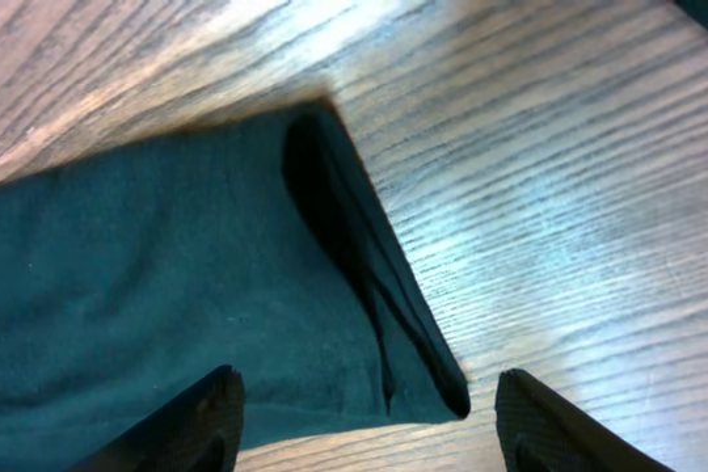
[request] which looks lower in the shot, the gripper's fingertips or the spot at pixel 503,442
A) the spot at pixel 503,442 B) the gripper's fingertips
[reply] A)
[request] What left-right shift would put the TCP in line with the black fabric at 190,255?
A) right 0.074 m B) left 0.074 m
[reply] B)
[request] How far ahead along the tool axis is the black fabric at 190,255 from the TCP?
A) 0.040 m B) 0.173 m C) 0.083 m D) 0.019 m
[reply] C)
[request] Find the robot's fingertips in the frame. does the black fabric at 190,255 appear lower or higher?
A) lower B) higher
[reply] B)
